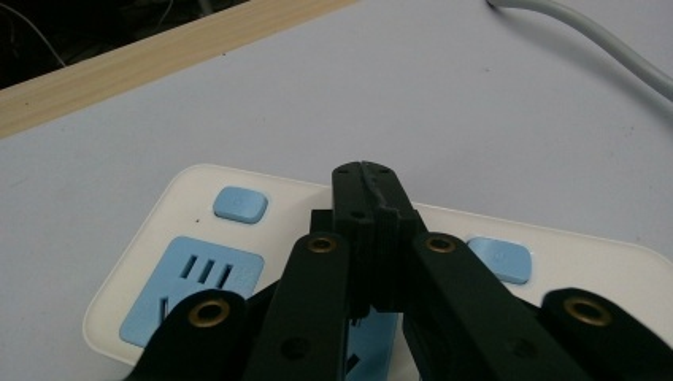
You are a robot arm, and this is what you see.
Determine whether the white power strip at (159,230) or pixel (367,316) is closer to the camera. -> Pixel (367,316) is nearer.
Need the camera-distance difference: pixel (586,78) minus pixel (607,210). -> Roughly 4.4 centimetres farther from the camera.
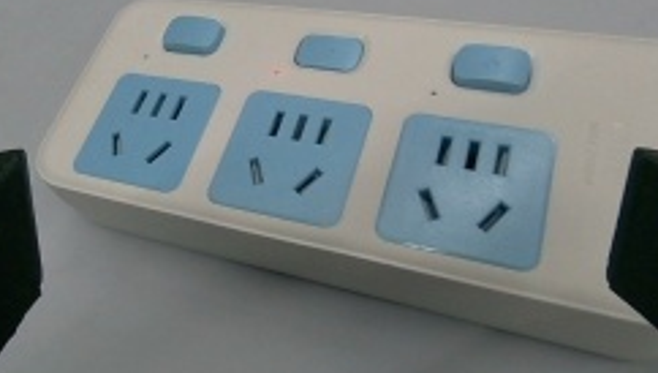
Determine whether pixel (417,251) or pixel (104,273) is closer to the camera. -> Pixel (417,251) is nearer.
Need the camera-distance difference: pixel (178,23) minus pixel (324,219). -> Roughly 3.6 centimetres farther from the camera.
